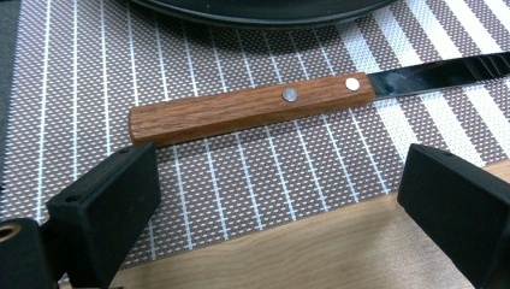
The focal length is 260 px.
Give the true size of the wooden handle along its longest axis.
Answer: 10 centimetres, roughly.
Could you tell me whether the wooden handle would fit into a gap 3 centimetres wide?
Answer: Yes.
distance camera the wooden handle
Answer: The wooden handle sits about 10 centimetres away.
